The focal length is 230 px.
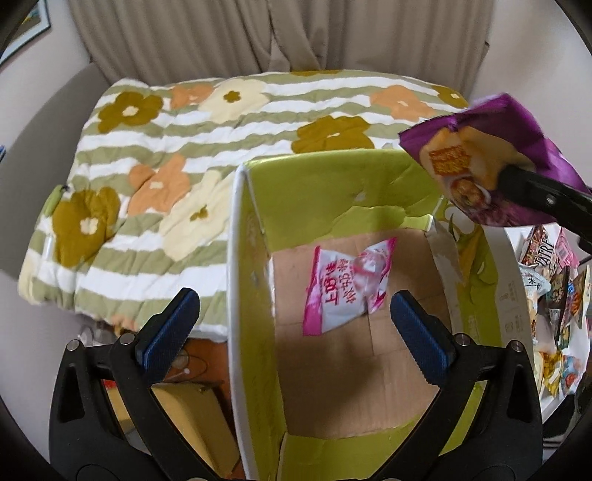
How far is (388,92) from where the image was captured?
0.760m

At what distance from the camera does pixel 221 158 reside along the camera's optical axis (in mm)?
611

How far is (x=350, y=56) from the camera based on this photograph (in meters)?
0.867

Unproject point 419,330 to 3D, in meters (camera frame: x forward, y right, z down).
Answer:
(0.075, 0.049, 0.041)

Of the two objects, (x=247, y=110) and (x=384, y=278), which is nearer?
(x=384, y=278)

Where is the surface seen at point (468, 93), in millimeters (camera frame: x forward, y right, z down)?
(864, 1013, -788)

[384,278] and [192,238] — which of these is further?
[192,238]

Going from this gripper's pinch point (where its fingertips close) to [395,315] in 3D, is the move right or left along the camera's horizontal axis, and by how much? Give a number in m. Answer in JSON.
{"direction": "right", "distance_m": 0.049}

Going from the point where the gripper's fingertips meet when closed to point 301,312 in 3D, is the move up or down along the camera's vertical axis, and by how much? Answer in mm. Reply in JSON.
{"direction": "down", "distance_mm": 55}

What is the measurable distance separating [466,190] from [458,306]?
16.9 cm

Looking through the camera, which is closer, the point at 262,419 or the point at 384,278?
the point at 262,419

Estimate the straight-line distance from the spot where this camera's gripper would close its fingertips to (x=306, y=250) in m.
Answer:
0.138

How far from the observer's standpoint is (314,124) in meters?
0.670

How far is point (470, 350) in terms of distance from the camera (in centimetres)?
5.5

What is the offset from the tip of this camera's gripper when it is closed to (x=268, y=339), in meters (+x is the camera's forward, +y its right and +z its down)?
(0.064, -0.025, 0.068)

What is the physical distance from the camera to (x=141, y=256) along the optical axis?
46.4 cm

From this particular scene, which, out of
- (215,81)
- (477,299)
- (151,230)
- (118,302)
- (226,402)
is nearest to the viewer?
(477,299)

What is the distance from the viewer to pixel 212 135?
0.663 meters

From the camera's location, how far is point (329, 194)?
0.741ft

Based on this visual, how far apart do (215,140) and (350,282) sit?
0.626m

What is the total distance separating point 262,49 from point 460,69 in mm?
1074

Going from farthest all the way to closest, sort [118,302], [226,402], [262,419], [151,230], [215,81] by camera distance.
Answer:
[215,81] > [226,402] > [151,230] > [118,302] > [262,419]

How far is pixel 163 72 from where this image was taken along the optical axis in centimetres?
83.9

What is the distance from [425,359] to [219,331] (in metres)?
0.423

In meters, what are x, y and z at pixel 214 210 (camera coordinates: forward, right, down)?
(0.525, -0.195, -0.043)

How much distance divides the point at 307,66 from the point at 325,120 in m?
0.489

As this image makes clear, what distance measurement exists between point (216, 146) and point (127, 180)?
0.973ft
